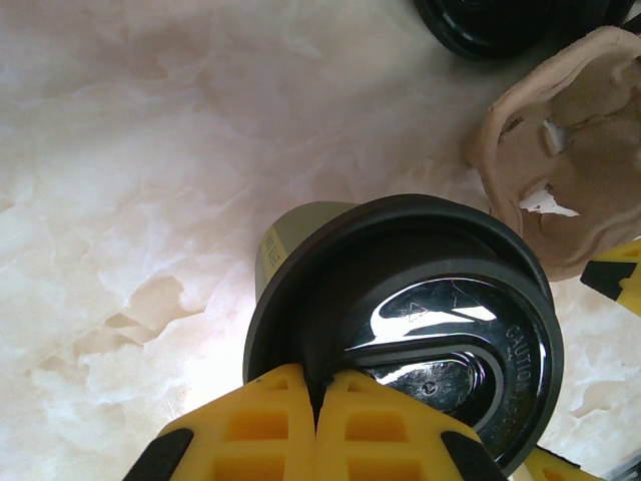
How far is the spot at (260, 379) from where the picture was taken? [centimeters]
approximately 8.4 cm

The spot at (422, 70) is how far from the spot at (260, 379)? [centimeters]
approximately 17.6 cm

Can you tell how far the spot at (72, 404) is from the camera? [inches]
approximately 7.6 in

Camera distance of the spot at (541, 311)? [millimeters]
approximately 98 mm

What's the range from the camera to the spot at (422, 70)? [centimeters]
approximately 19.8 cm

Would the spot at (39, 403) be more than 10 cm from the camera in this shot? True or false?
true

